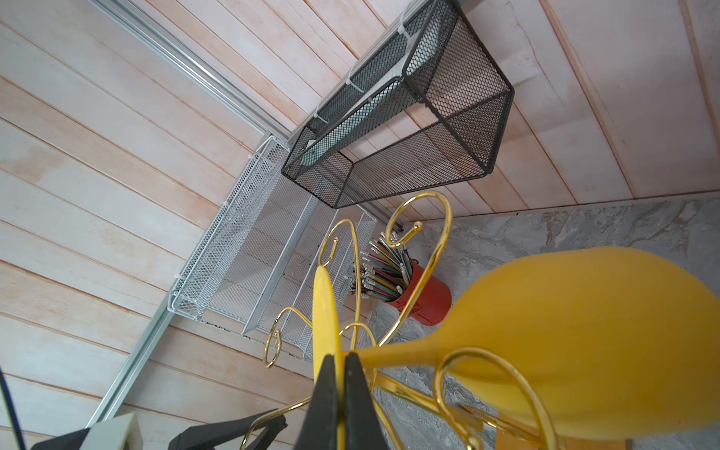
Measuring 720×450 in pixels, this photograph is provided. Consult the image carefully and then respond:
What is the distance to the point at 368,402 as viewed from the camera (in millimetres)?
70

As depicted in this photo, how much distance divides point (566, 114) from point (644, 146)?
94 mm

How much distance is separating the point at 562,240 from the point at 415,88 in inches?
14.65

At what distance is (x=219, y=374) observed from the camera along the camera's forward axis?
1.757 ft

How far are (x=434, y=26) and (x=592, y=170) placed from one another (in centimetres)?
32.8

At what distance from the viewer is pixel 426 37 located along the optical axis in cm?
22.6

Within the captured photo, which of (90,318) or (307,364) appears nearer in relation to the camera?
(90,318)

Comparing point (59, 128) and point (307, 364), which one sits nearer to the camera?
point (59, 128)

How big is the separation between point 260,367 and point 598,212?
27.14 inches

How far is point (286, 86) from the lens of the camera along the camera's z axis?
0.496 m

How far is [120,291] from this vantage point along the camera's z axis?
17.77 inches

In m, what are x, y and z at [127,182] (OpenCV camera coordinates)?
(-0.450, -0.077, 0.461)

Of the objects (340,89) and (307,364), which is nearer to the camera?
(340,89)

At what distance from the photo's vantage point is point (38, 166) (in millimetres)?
396

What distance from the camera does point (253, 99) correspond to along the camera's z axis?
1.846ft

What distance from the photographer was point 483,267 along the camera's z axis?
0.510 meters

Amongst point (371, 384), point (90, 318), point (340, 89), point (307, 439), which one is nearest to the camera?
point (307, 439)

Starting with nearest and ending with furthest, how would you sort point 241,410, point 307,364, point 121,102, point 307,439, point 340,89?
point 307,439
point 340,89
point 121,102
point 241,410
point 307,364

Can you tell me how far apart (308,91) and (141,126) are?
33.8cm

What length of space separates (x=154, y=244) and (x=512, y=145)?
2.185 feet

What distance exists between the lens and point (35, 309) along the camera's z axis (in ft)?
1.278

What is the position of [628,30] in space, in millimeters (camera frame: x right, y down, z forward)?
(252, -172, 264)

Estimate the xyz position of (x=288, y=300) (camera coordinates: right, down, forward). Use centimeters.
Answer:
(-17.3, 16.5, 59.8)
